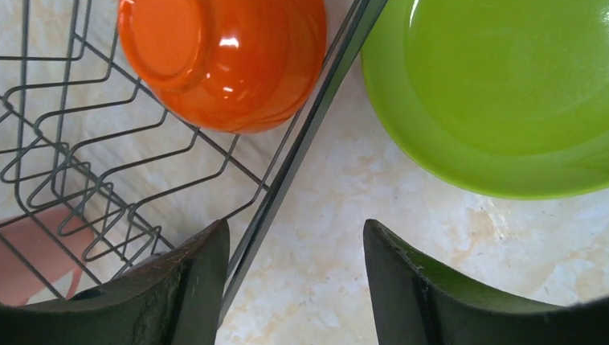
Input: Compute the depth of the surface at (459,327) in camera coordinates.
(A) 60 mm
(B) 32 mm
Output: (A)
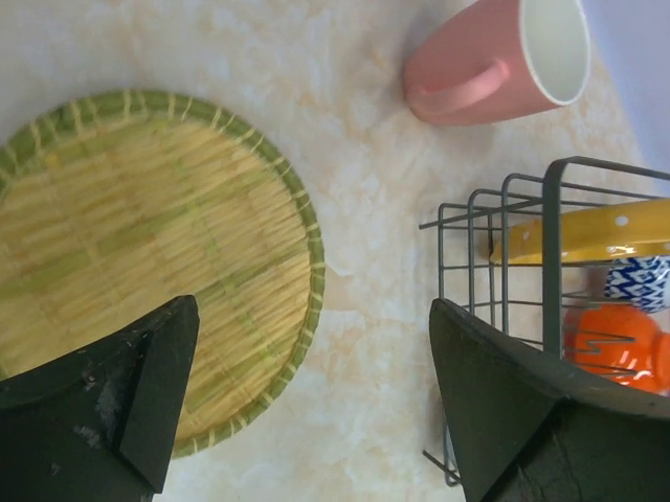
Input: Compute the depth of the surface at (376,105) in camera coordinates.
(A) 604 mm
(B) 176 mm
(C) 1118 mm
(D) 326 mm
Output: (D)
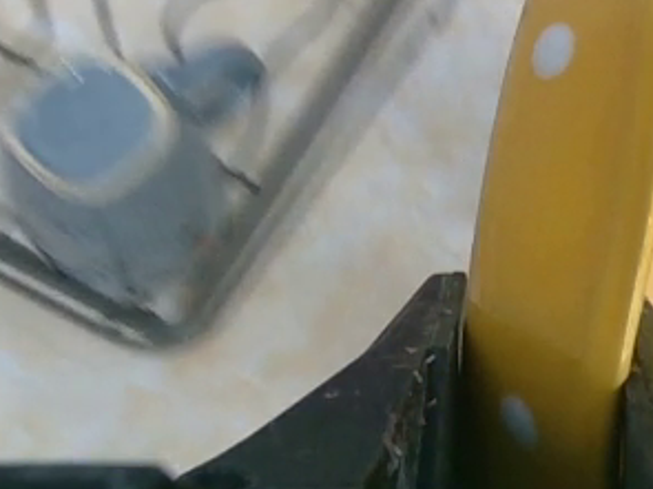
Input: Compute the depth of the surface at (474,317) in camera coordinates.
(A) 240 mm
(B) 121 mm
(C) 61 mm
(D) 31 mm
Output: (B)
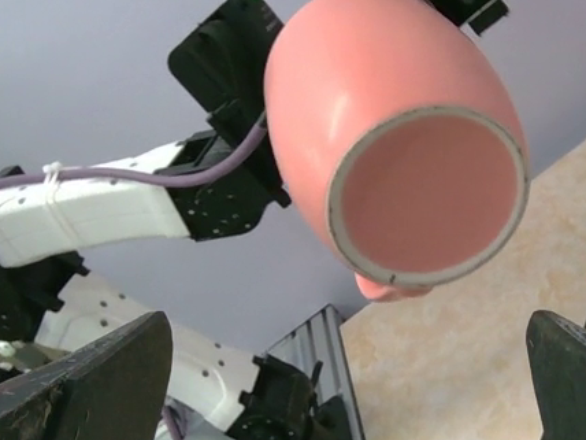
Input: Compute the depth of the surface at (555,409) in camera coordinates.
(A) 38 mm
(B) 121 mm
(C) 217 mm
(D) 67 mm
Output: (B)
